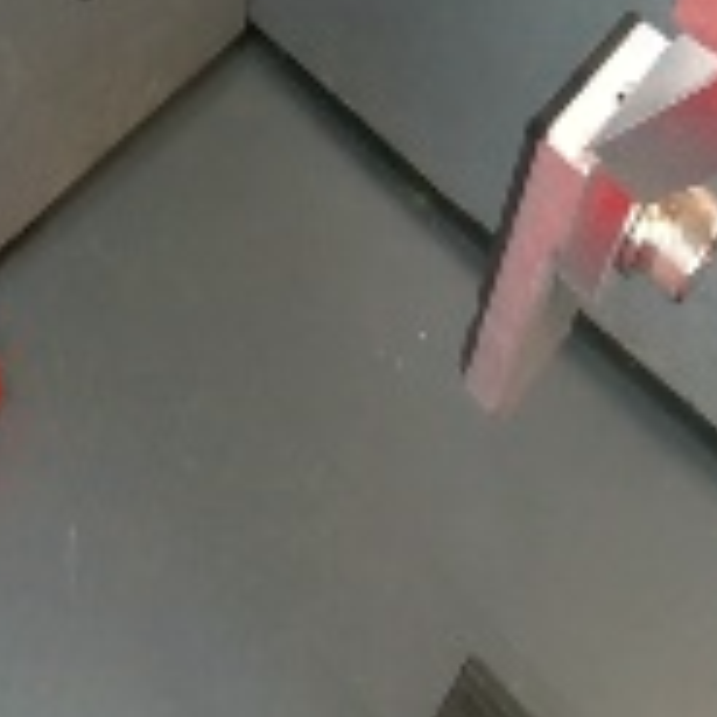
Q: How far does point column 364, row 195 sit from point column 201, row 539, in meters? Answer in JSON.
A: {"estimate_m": 0.132}
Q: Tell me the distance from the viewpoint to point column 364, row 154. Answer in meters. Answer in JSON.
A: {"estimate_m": 0.386}
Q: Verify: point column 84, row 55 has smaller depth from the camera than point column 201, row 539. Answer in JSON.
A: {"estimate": false}
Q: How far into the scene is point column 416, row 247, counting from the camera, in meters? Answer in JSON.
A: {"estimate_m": 0.367}
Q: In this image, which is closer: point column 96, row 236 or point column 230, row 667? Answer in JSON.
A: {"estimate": "point column 230, row 667"}
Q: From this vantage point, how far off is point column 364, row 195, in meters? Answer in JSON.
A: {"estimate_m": 0.377}
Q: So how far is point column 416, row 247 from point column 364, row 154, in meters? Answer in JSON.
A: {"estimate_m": 0.042}
